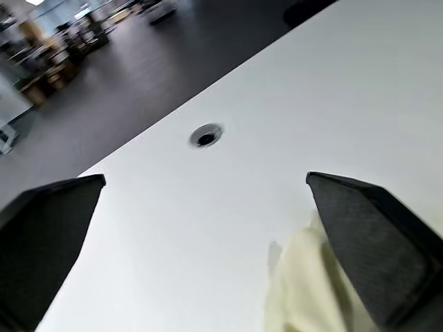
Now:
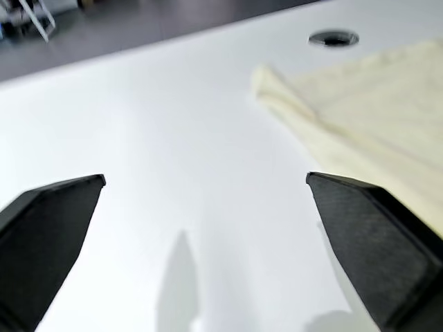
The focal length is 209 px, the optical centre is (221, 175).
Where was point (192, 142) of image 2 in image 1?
[103, 275]
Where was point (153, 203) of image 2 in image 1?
out of view
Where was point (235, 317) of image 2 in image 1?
out of view
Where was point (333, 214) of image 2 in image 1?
on the gripper
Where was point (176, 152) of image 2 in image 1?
[91, 292]
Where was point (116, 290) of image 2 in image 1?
out of view
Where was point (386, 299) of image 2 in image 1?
on the gripper
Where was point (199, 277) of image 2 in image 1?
out of view
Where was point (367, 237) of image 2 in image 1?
on the gripper
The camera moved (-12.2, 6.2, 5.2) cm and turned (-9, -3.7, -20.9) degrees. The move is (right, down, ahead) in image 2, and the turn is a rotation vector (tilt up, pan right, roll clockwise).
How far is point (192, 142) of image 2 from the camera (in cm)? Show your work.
In image 1: (103, 275)
Lens distortion: small
With the camera's turn undone = (103, 275) rotated by (9, 3.7, 20.9) degrees = (105, 194)
Parallax in x = 105 - 192 = -87 px
Pixels from centre = 105 - 221 = -116 px
Depth = (focal length × move right - pixels from centre × move ahead) / parallax = (209 × (-12.2) - (-116) × 5.2) / (-87) = (-2549.8 - (-603.2)) / (-87) = -1946.6 / (-87) = 22.4 cm
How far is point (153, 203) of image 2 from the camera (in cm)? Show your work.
In image 1: out of view, so can't triangulate
Estimated depth ≈ 18.2 cm
